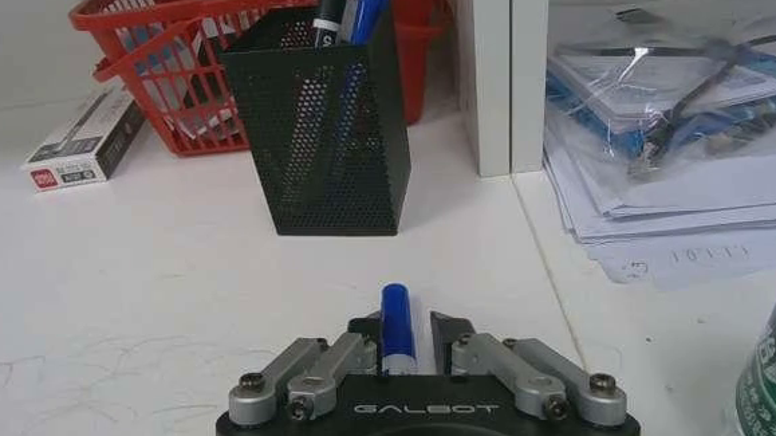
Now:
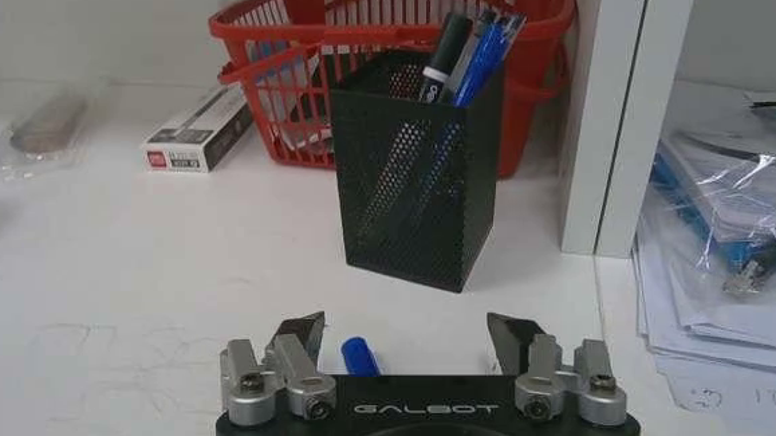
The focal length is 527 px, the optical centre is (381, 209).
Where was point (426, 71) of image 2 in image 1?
[316, 23]
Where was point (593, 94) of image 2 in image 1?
[480, 16]
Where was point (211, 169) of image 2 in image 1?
[108, 177]
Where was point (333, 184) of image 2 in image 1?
[246, 163]
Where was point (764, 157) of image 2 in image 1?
[638, 50]
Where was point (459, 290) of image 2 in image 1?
[394, 232]
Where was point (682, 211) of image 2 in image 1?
[578, 114]
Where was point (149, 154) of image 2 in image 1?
[34, 175]
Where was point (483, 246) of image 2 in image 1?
[407, 188]
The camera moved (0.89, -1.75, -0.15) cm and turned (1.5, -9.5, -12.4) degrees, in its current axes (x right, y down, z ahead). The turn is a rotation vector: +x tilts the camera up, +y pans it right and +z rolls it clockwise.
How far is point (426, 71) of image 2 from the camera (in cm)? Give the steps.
Same point in image 1: (316, 23)
Lens distortion: small
Without the rotation = (316, 23) rotated by (-1.5, 9.5, 12.4) degrees = (443, 38)
Disparity in y = 38 − 71 = -33 px
Pixels from centre = 38 − 209 = -171 px
Depth = (focal length × move down − pixels from centre × move ahead) ÷ disparity = (527 × (-1.75) − (-171) × (-0.15)) ÷ (-33) = (-922.25 − 25.65) ÷ (-33) = -947.9 ÷ (-33) = 28.7 cm
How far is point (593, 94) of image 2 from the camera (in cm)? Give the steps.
Same point in image 1: (480, 16)
Lens distortion: small
Without the rotation = (480, 16) rotated by (-1.5, 9.5, 12.4) degrees = (613, 58)
Disparity in y = 58 − 94 = -36 px
Pixels from centre = 58 − 209 = -151 px
Depth = (focal length × move down − pixels from centre × move ahead) ÷ disparity = (527 × (-1.75) − (-151) × (-0.15)) ÷ (-36) = (-922.25 − 22.65) ÷ (-36) = -944.9 ÷ (-36) = 26.2 cm
